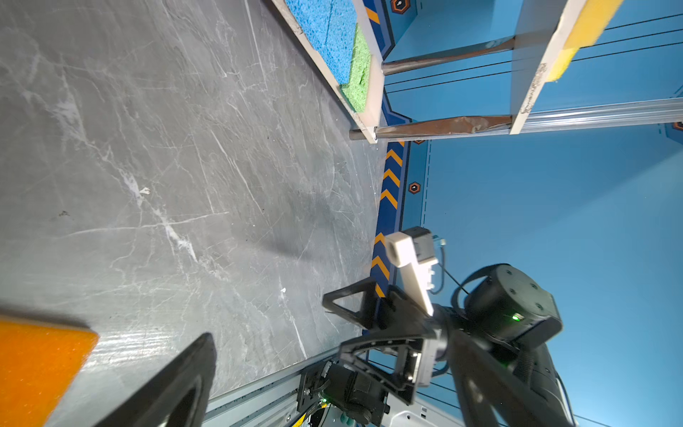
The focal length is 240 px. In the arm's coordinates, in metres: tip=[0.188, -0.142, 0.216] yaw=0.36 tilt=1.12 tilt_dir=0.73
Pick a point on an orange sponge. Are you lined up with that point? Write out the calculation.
Orange sponge: at (58, 346)
Spot straight below the gripper: (93, 262)
Offset right in the image ≈ -0.029 m
Offset up in the image ≈ -0.043 m
Image right, in the arm's axes = (cos(yaw), sin(yaw)) = (cos(0.36), sin(0.36)) = (0.936, 0.352)
Image up, in the arm's axes = (-sin(yaw), cos(yaw)) = (-0.352, 0.936)
Move = offset right × image right + offset up × image up = -0.029 × (0.936, 0.352) + (-0.043) × (-0.352, 0.936) = (-0.012, -0.050) m
Goal = tip + move = (0.188, -0.142) + (-0.012, -0.050) = (0.176, -0.192) m
Distance to move = √((-0.012)² + (-0.050)²) = 0.051 m
Lined up (within 0.02 m)? 0.051 ≥ 0.02, so no
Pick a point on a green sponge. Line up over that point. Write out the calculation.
Green sponge: at (354, 91)
Spot straight below the gripper: (93, 262)
Offset right in the image ≈ 0.322 m
Offset up in the image ≈ 0.197 m
Image right, in the arm's axes = (cos(yaw), sin(yaw)) = (cos(0.36), sin(0.36)) = (0.936, 0.352)
Image up, in the arm's axes = (-sin(yaw), cos(yaw)) = (-0.352, 0.936)
Move = offset right × image right + offset up × image up = 0.322 × (0.936, 0.352) + 0.197 × (-0.352, 0.936) = (0.232, 0.298) m
Goal = tip + move = (0.188, -0.142) + (0.232, 0.298) = (0.420, 0.156) m
Distance to move = √(0.232² + 0.298²) = 0.378 m
Lined up before the move (within 0.02 m)? 0.378 ≥ 0.02, so no
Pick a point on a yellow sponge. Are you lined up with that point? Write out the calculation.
Yellow sponge: at (589, 30)
Spot straight below the gripper: (93, 262)
Offset right in the image ≈ 0.284 m
Offset up in the image ≈ 0.203 m
Image right, in the arm's axes = (cos(yaw), sin(yaw)) = (cos(0.36), sin(0.36)) = (0.936, 0.352)
Image up, in the arm's axes = (-sin(yaw), cos(yaw)) = (-0.352, 0.936)
Move = offset right × image right + offset up × image up = 0.284 × (0.936, 0.352) + 0.203 × (-0.352, 0.936) = (0.194, 0.290) m
Goal = tip + move = (0.188, -0.142) + (0.194, 0.290) = (0.382, 0.148) m
Distance to move = √(0.194² + 0.290²) = 0.349 m
Lined up (within 0.02 m)? 0.349 ≥ 0.02, so no
